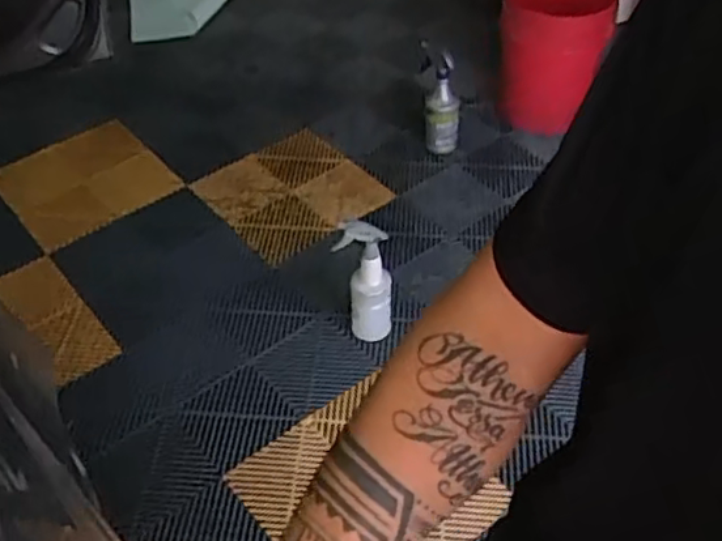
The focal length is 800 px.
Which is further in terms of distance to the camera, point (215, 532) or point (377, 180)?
point (377, 180)

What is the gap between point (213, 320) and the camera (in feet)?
6.33

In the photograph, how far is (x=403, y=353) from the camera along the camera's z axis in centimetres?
40.2

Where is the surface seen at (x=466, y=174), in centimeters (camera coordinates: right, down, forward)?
(29.9, -27.3, 225.8)

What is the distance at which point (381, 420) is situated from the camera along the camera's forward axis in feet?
1.31

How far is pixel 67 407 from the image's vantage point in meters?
1.70

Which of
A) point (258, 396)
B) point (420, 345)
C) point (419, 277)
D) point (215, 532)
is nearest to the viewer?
point (420, 345)

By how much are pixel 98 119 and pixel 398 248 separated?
1094 millimetres

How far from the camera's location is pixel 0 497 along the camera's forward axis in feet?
1.66

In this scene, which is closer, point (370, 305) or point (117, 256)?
point (370, 305)

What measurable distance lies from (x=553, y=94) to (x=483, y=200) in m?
0.40

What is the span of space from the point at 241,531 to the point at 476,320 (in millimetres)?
1258

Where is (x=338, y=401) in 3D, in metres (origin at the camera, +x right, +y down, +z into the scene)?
(-0.049, 0.280, 1.700)

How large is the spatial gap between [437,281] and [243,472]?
2.196ft

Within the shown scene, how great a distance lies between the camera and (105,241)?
211.0 cm

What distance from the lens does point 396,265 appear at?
203.6 centimetres

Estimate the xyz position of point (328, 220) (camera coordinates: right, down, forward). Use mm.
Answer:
(-86, -135, 2137)

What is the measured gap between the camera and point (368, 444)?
0.40 meters

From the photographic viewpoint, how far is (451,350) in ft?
1.28

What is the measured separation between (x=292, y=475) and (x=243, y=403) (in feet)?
0.69

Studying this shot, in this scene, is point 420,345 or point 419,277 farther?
point 419,277

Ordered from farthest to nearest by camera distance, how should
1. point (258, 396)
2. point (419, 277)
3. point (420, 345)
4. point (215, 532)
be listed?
point (419, 277), point (258, 396), point (215, 532), point (420, 345)

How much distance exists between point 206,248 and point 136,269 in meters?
0.19
